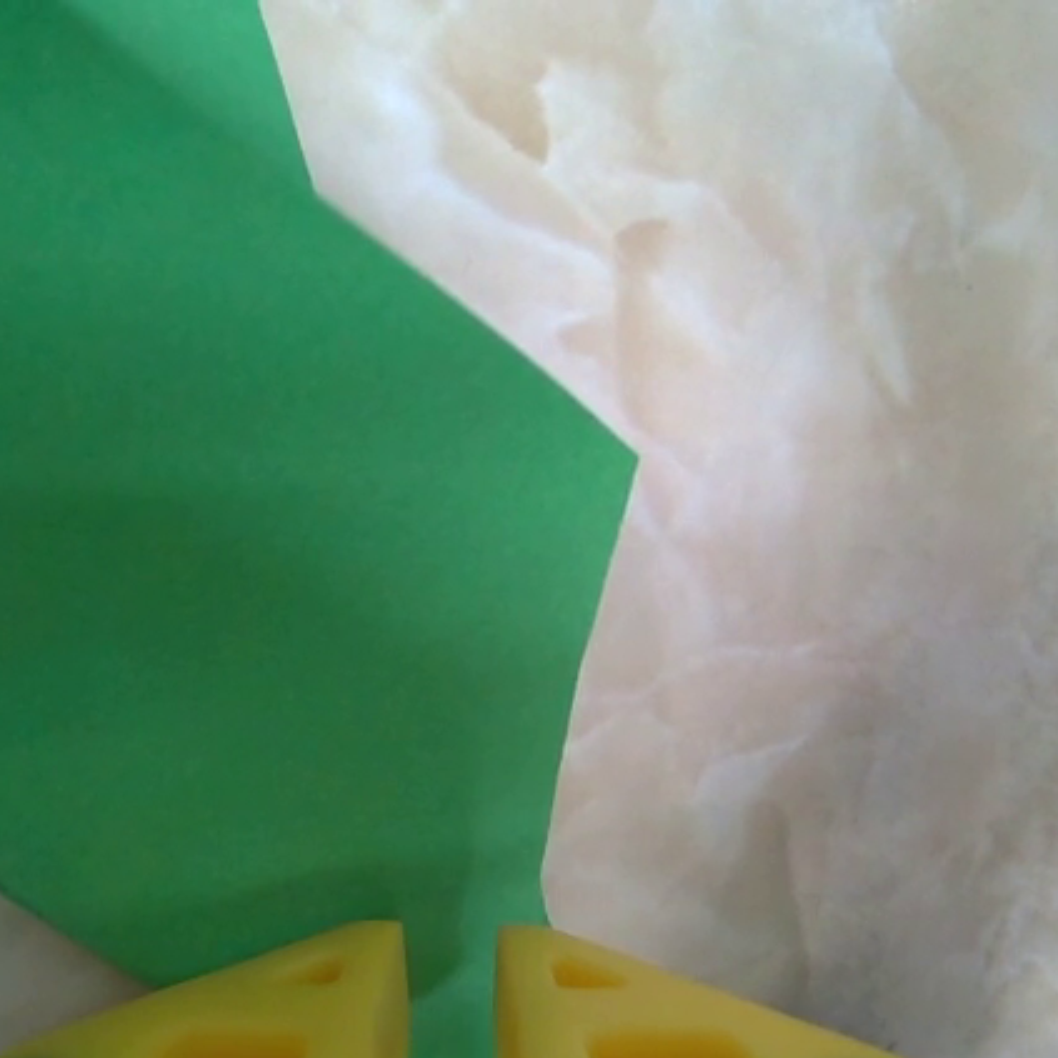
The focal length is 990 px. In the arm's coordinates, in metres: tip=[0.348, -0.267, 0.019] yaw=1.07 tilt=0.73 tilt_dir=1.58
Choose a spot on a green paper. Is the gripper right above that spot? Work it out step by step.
Green paper: at (111, 501)
Where the gripper would land: (430, 955)
Offset right in the image: about -0.030 m
Offset up in the image: about 0.044 m
Image right, in the arm's axes = (cos(yaw), sin(yaw)) = (cos(1.07), sin(1.07)) = (0.480, 0.877)
Image up, in the arm's axes = (-sin(yaw), cos(yaw)) = (-0.877, 0.480)
Move = offset right * image right + offset up * image up = -0.030 * (0.480, 0.877) + 0.044 * (-0.877, 0.480) = (-0.053, -0.005) m
Goal = tip + move = (0.348, -0.267) + (-0.053, -0.005) = (0.295, -0.272) m
Distance to move = sqrt((-0.053)^2 + (-0.005)^2) = 0.053 m
Lined up (within 0.02 m)? 0.053 >= 0.02, so no
